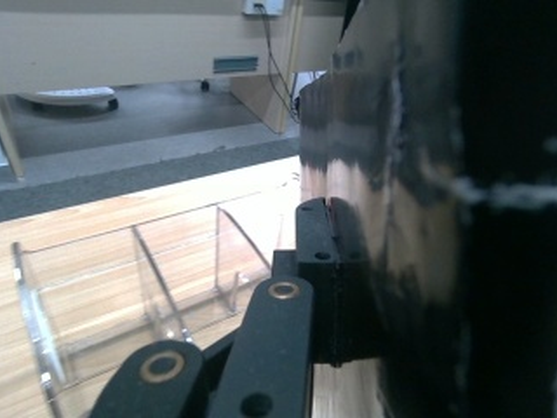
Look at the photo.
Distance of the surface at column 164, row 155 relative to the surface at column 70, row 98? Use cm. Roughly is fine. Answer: 55 cm.
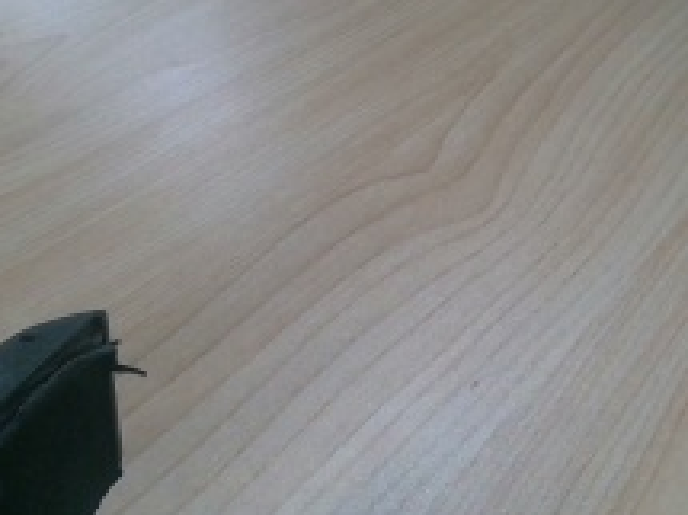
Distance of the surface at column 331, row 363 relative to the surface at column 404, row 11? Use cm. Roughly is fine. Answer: 17 cm.
